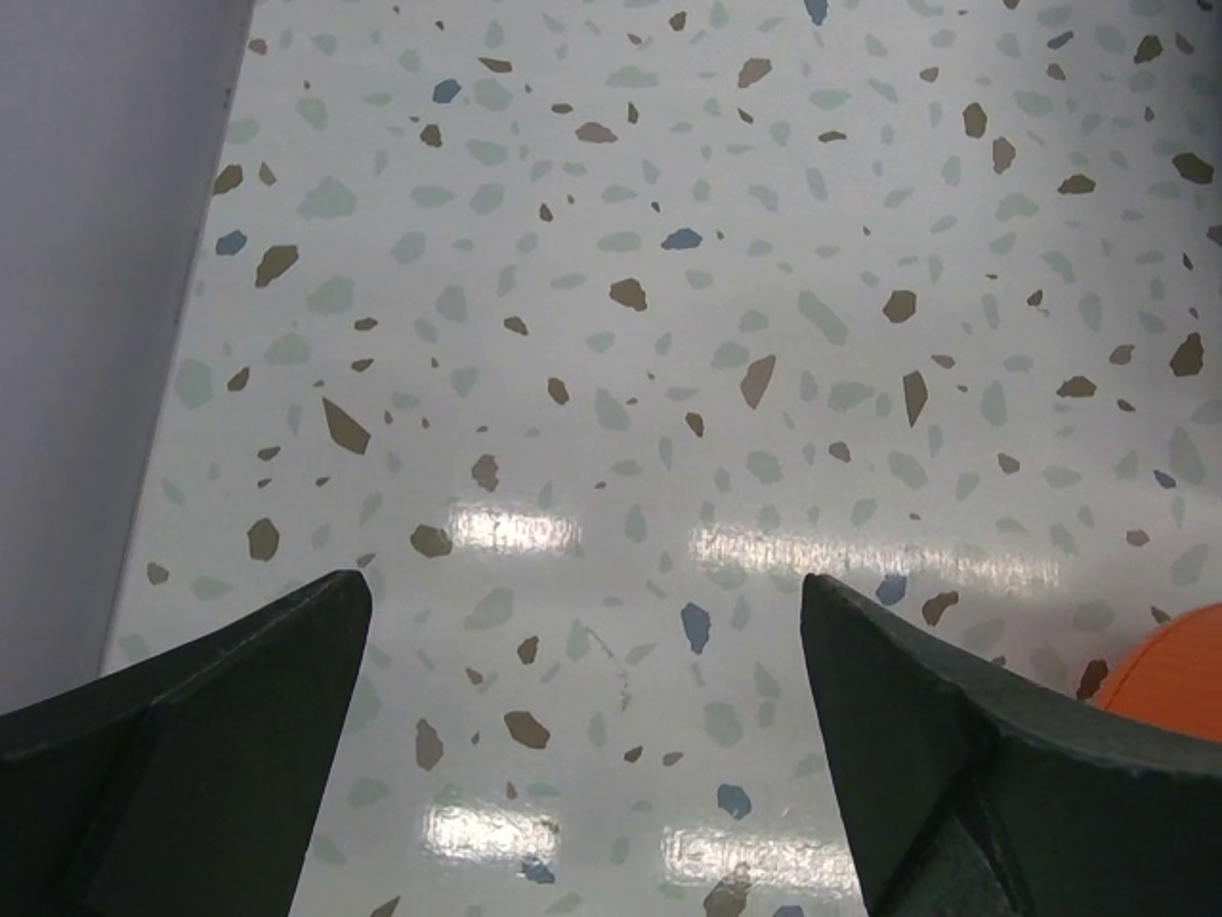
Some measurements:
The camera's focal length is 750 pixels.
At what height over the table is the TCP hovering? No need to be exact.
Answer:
184 mm.
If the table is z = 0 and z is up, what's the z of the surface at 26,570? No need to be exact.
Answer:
24 mm.
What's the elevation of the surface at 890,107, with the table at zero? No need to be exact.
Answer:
0 mm.
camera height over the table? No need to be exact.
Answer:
334 mm.
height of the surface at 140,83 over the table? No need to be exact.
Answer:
25 mm.
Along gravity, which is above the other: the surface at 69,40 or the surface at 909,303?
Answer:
The surface at 69,40.
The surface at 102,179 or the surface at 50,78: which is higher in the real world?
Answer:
The surface at 50,78.
